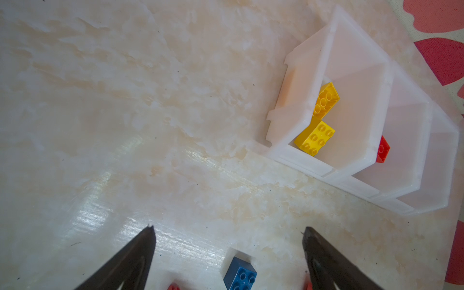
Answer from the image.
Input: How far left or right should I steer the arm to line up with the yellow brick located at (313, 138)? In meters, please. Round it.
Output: right: 0.13 meters
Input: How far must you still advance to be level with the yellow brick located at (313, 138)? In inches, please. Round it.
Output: 6 inches
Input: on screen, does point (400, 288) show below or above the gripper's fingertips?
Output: below
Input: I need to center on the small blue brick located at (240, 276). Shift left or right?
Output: right
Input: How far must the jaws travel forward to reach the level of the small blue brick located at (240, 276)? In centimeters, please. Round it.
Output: 6 centimeters
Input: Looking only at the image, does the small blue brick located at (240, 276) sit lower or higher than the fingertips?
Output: lower
